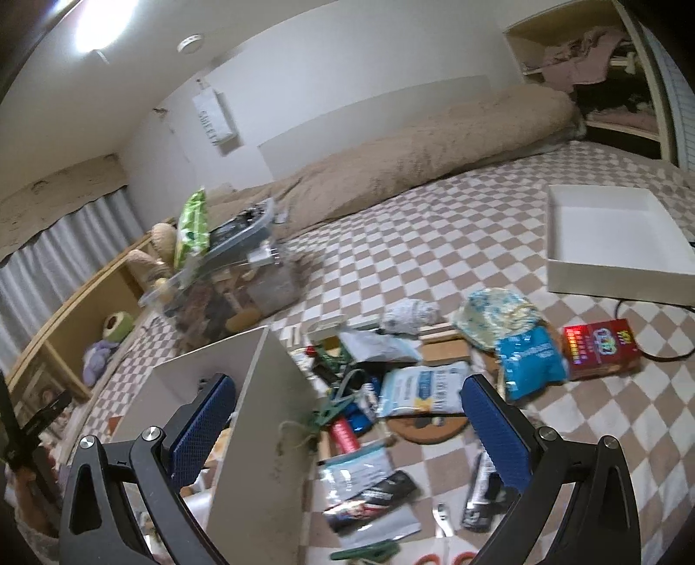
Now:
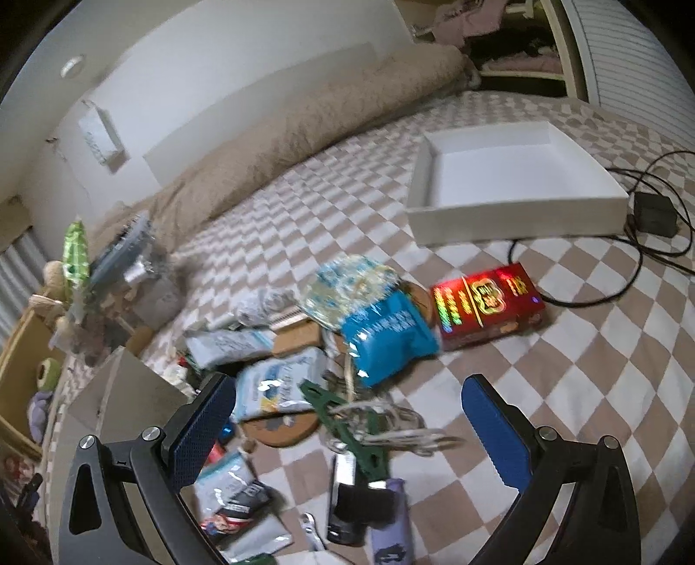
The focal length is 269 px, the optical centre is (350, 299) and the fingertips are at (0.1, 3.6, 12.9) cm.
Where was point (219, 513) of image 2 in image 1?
[354, 499]
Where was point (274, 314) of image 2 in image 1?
[424, 326]
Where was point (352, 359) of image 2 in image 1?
[505, 376]
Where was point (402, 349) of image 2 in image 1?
[542, 373]
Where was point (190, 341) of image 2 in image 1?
[343, 335]
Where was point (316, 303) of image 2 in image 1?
[470, 324]
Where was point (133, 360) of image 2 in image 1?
[275, 339]
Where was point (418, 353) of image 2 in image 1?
[553, 378]
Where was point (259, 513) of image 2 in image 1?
[398, 501]
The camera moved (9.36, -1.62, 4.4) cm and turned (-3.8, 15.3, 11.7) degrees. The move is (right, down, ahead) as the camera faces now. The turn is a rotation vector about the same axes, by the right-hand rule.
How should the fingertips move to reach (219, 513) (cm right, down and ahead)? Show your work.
Match in image 1: (354, 499)
Lens distortion: too large to triangulate
Depth ~ 14.5 cm
Right of the camera ~ -10.5 cm
Down from the camera ~ 17.3 cm
From the fingertips = (right, down, depth) - fingertips = (-10.5, 17.3, 14.5) - (0.1, 3.6, 12.9) = (-10.6, 13.7, 1.6) cm
Between the fingers? no
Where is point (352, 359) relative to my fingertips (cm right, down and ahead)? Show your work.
Match in image 1: (505, 376)
Lens distortion: too large to triangulate
Depth ~ 21.3 cm
Right of the camera ~ 0.2 cm
Down from the camera ~ 4.9 cm
From the fingertips = (right, down, depth) - fingertips = (0.2, 4.9, 21.3) - (0.1, 3.6, 12.9) = (0.1, 1.3, 8.4) cm
Between the fingers? no
